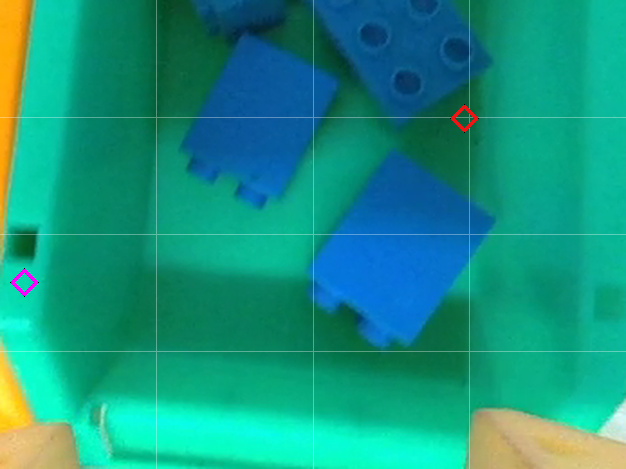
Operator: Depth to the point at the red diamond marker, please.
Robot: about 21.1 centimetres
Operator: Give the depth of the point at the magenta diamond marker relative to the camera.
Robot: about 13.4 centimetres
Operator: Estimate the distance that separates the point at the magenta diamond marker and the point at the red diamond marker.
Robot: about 13.4 centimetres
